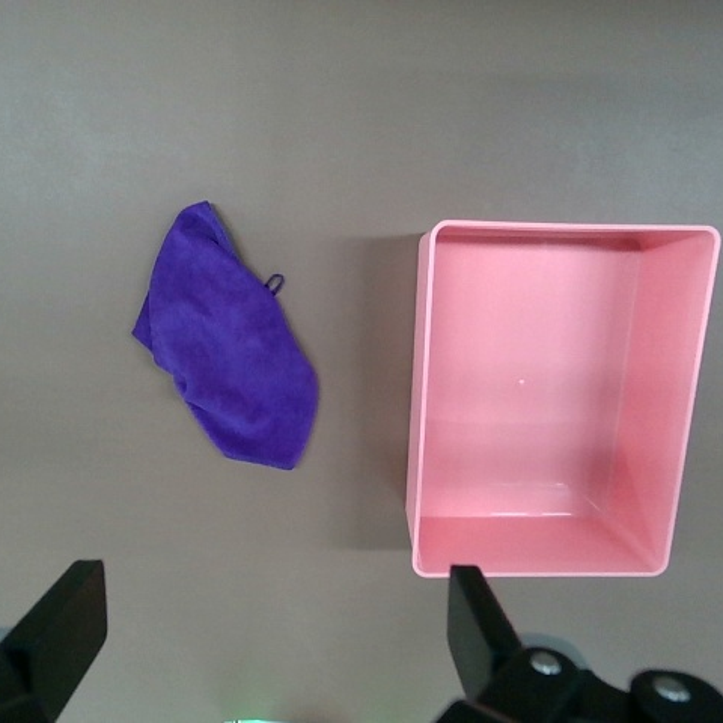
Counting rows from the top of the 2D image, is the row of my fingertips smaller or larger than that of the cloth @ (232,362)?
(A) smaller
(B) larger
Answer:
(B) larger
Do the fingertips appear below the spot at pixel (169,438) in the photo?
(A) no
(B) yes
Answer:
(B) yes
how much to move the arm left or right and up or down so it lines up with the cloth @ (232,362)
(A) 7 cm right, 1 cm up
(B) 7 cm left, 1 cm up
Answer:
(B) 7 cm left, 1 cm up
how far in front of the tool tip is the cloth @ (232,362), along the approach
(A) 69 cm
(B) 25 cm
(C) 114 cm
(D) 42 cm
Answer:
(D) 42 cm
